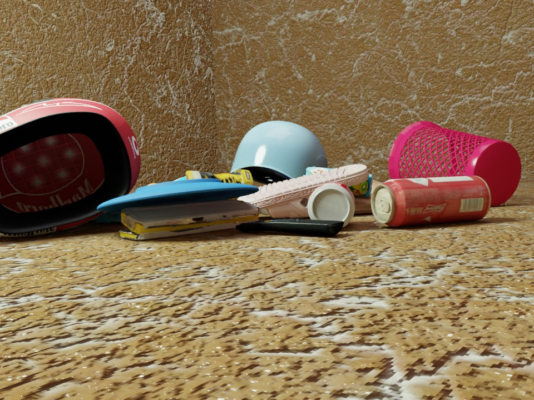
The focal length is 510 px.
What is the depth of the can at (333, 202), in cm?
73.0
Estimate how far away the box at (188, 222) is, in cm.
73.3
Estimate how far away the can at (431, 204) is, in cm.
72.6
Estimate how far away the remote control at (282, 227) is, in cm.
67.2
